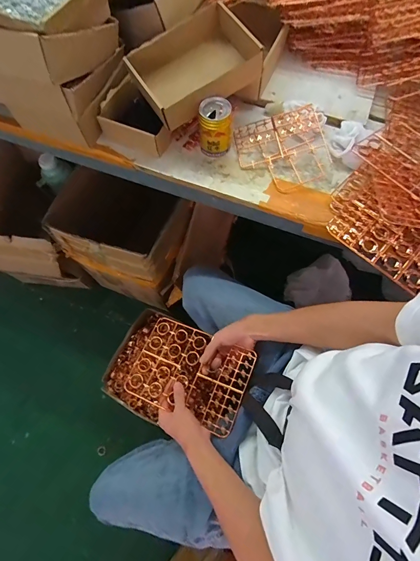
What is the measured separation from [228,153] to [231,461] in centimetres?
56.8

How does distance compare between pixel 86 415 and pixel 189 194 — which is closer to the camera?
pixel 189 194

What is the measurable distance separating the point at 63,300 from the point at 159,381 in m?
0.823

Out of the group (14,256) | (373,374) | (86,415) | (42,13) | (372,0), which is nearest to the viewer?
(373,374)

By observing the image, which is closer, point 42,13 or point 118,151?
point 42,13

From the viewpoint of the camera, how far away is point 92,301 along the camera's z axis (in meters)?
1.218

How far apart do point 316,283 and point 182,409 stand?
0.749 meters

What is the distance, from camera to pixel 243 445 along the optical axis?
49.7 cm

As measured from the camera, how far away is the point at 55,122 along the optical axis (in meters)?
0.577

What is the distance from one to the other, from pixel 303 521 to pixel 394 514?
11.1 centimetres

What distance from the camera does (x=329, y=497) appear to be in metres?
0.266

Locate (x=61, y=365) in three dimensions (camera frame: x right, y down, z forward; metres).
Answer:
(-0.529, 0.304, 1.071)

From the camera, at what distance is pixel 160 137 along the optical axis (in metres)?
0.575

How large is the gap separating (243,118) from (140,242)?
1.293 ft

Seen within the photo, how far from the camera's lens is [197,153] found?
0.616 meters

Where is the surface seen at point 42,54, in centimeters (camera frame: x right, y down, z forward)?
(-25.4, -34.4, 45.6)

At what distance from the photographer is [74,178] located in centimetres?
71.8

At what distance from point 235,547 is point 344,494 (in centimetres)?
23.3

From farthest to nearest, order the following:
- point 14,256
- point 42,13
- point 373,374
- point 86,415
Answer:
point 86,415 > point 14,256 > point 42,13 > point 373,374

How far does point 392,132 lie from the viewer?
0.588 metres

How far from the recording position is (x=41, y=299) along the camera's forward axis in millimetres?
1213

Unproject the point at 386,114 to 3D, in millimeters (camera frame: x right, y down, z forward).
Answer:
(368, -346, 625)

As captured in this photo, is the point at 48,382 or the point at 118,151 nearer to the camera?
the point at 118,151
